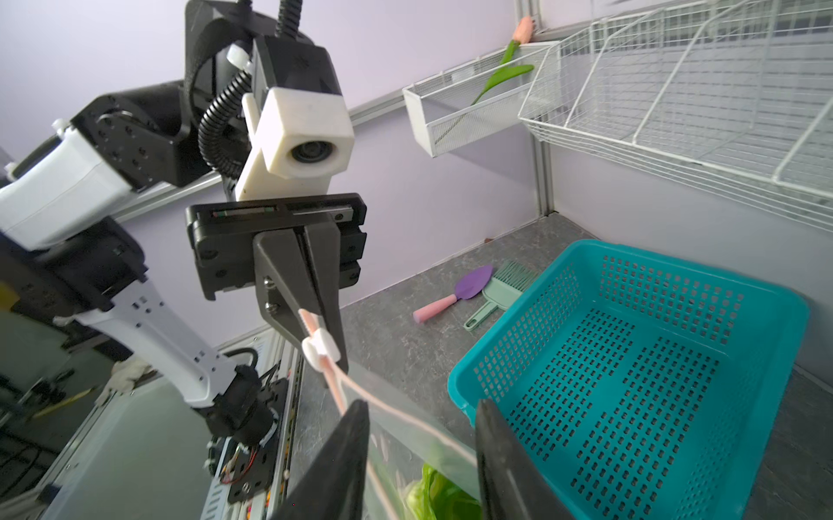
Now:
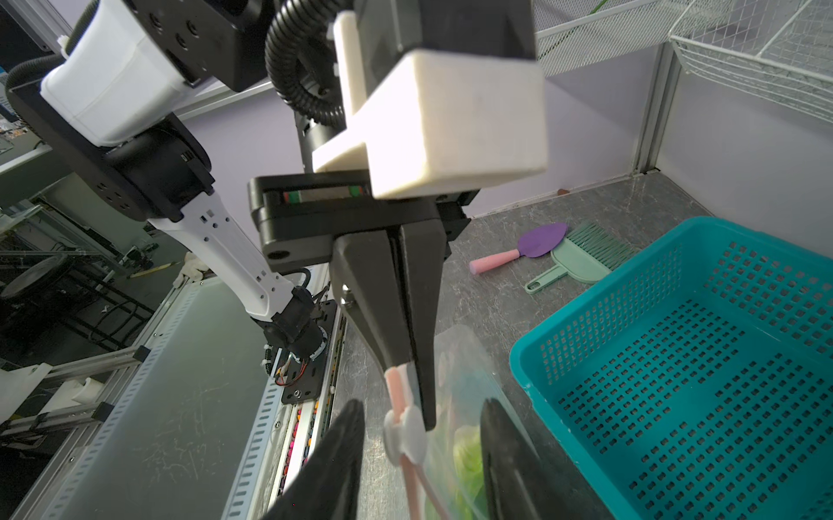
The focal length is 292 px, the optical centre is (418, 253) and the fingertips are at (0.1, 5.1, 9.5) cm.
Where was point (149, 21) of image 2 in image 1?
[110, 154]
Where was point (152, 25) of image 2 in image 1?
[112, 156]
